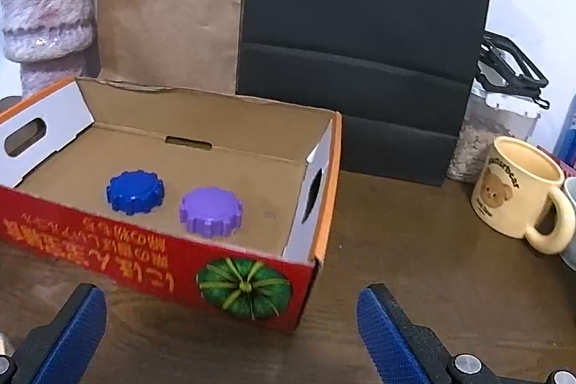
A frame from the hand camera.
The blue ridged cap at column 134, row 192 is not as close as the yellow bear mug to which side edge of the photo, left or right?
right
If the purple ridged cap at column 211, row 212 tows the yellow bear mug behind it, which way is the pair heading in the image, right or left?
left
